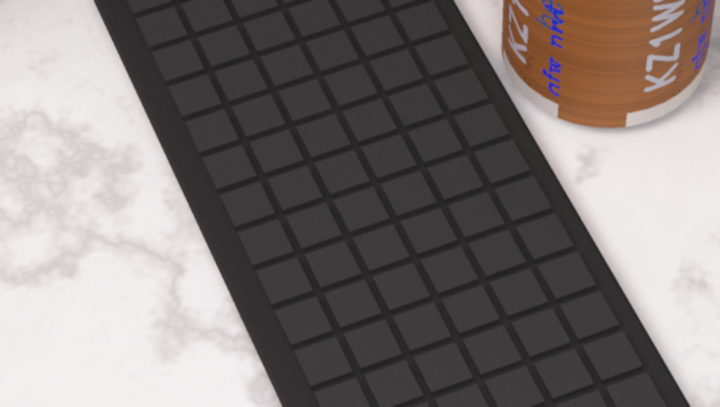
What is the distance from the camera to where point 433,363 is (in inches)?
34.72

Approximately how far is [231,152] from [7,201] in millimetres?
88

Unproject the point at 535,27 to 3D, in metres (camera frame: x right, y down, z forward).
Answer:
(0.065, -0.066, 0.931)

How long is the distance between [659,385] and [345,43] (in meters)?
0.193

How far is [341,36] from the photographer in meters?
0.975

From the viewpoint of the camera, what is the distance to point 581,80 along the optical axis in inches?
36.94

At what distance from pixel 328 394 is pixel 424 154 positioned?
0.368 feet

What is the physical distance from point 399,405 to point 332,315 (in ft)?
0.152

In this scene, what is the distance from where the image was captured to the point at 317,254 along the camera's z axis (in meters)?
0.912

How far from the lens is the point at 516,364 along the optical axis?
0.883 m

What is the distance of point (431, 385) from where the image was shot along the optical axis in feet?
2.875

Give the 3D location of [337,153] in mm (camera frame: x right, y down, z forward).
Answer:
(-9, -19, 943)

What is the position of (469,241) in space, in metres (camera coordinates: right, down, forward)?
(0.040, 0.014, 0.917)

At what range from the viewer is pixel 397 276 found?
0.905 m

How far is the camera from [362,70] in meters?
0.964

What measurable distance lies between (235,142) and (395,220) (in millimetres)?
71

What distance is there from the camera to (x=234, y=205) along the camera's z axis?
0.926 m

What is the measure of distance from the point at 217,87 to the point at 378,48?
0.064 meters
